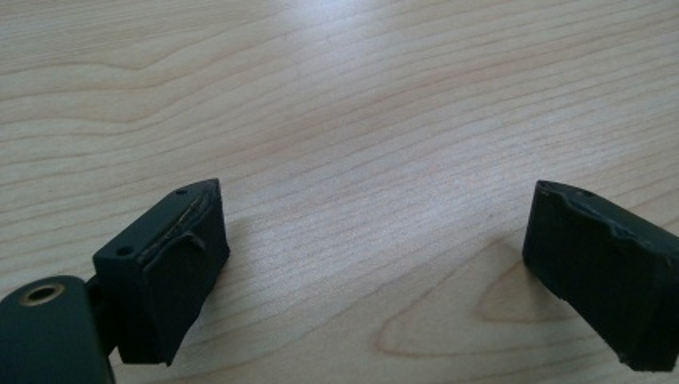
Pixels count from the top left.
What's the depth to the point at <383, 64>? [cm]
~13.1 cm
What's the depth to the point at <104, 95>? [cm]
~12.6 cm
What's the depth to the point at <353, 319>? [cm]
~9.3 cm
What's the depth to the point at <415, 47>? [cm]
~13.5 cm
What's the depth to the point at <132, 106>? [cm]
~12.4 cm
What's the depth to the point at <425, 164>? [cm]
~11.3 cm
